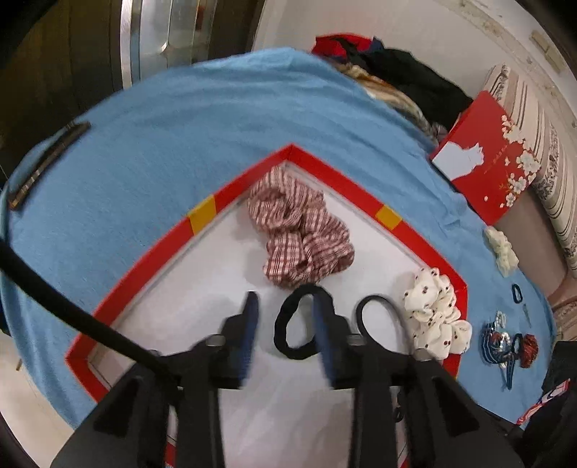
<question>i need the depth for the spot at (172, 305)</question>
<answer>roughly 12.9 cm</answer>
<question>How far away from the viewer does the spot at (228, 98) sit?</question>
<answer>roughly 26.6 cm</answer>
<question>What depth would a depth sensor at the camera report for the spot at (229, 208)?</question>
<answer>roughly 17.5 cm</answer>
